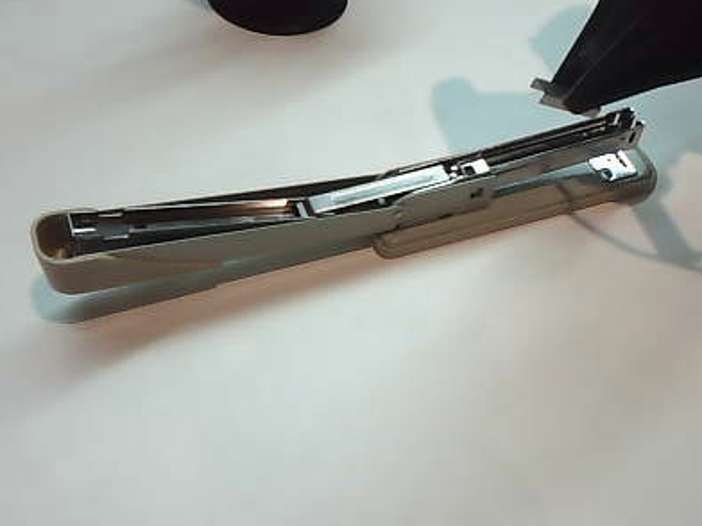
Q: Q: distance between the stapler @ (339,201) and the spot at (373,437)?
A. 0.034 m B. 0.104 m C. 0.059 m D. 0.182 m
A: B
Q: More than 0.3 m between the camera and the stapler @ (339,201)?
A. Yes B. No
A: A
Q: The spot at (371,45) vs the spot at (554,133): how much deeper into the scene is the first?
A. 0.055 m B. 0.128 m C. 0.084 m
A: C
Q: Tell me which of the spot at (373,437) and the spot at (389,72) sits nearer to the lens.
A. the spot at (373,437) B. the spot at (389,72)
A: A
Q: Let me know the depth of the spot at (305,299).
A. 0.205 m B. 0.117 m C. 0.632 m D. 0.360 m
A: D
